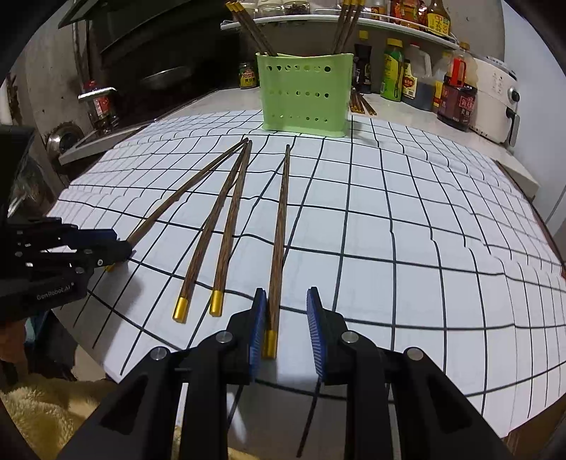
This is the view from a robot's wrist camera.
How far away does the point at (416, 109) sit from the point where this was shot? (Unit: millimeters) 520 mm.
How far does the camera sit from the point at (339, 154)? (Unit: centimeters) 25.9 cm.
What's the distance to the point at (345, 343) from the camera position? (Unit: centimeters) 7.2 cm.
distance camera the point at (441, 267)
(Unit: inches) 5.4 in.
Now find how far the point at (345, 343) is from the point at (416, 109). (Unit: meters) 0.767 m.
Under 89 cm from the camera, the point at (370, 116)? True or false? True.
